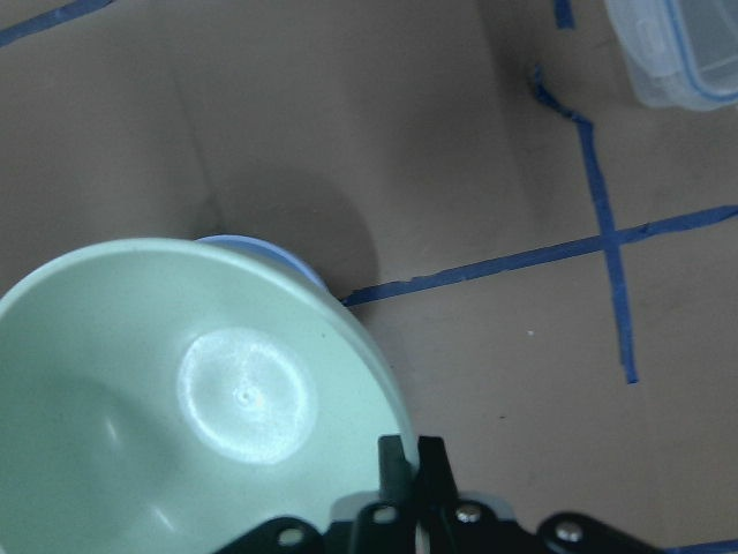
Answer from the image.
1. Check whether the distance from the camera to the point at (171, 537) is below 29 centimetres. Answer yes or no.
yes
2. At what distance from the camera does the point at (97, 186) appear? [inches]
15.0 inches
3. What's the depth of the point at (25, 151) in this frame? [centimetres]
38.3 centimetres
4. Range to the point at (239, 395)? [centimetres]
19.5 centimetres
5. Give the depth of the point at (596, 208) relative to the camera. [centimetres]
34.1 centimetres
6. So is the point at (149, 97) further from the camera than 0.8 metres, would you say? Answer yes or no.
no
